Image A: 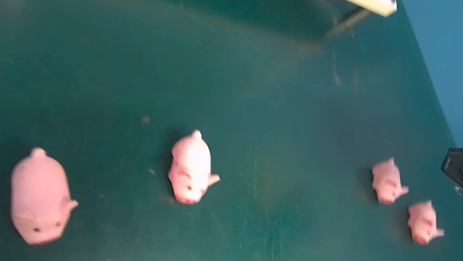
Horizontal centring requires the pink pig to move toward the right.
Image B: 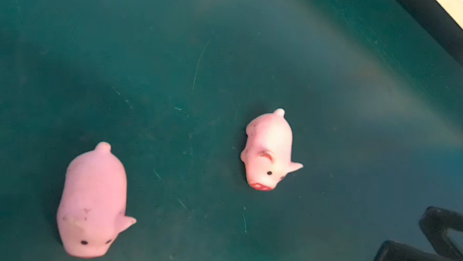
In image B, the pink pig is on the left.
